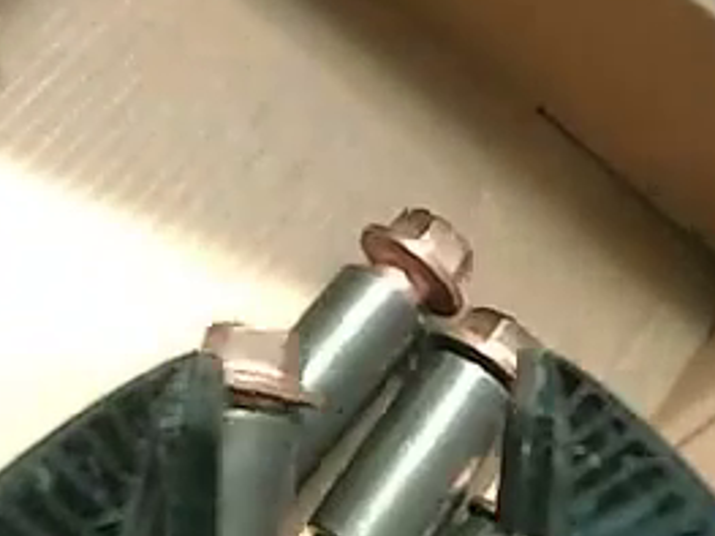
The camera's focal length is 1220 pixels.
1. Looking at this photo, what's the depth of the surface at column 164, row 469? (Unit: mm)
114 mm
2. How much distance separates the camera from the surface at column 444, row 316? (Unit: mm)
204 mm
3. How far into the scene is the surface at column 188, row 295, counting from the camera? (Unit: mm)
207 mm
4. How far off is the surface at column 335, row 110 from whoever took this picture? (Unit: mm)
222 mm
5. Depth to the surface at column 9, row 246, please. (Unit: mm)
203 mm
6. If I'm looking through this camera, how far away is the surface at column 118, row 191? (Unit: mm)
210 mm
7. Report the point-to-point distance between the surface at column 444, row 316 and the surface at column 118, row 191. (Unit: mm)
60 mm
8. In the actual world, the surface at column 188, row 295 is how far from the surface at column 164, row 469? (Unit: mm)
95 mm
